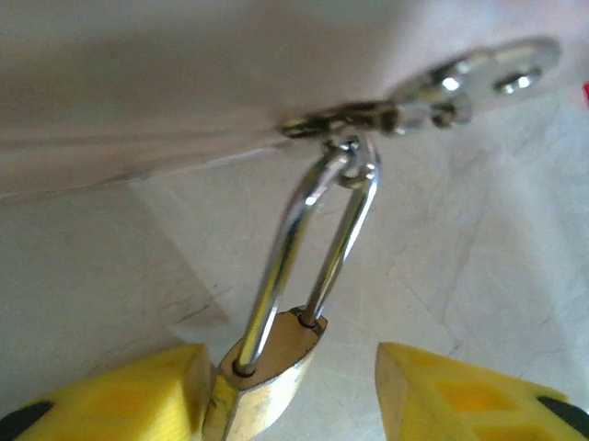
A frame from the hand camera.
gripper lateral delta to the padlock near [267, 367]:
Left by 0.006 m
